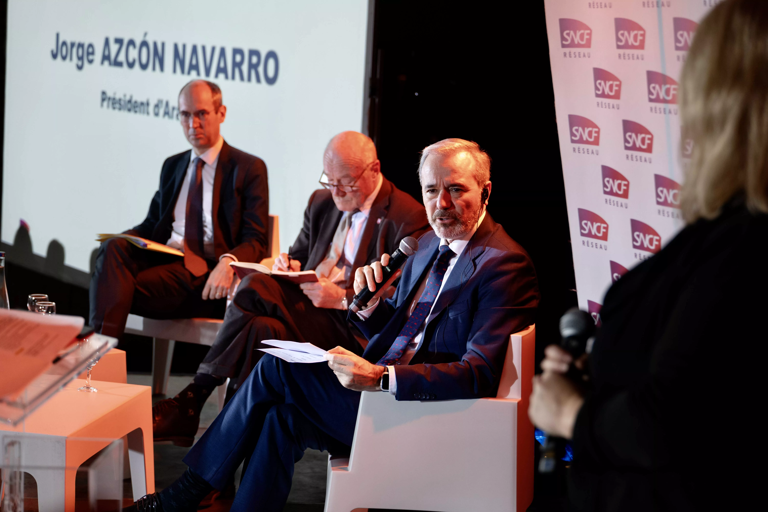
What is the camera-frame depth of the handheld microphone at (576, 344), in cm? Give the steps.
Edges: (579, 308), (554, 471)
Actual size across the view ≈ 26.0 cm
Size in pixels = √((579 - 554)² + (471 - 308)²) = 165 px
Focal length ≈ 1750 px
Depth = focal length · actual size / size in pixels = 1750 · 26.0 / 165 = 275.8 cm
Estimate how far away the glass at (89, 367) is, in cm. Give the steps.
Edges: (96, 357), (95, 392)
Actual size across the view ≈ 10.0 cm
Size in pixels = √((96 - 95)² + (392 - 357)²) = 35 px
Depth = focal length · actual size / size in pixels = 1750 · 10.0 / 35 = 500.0 cm
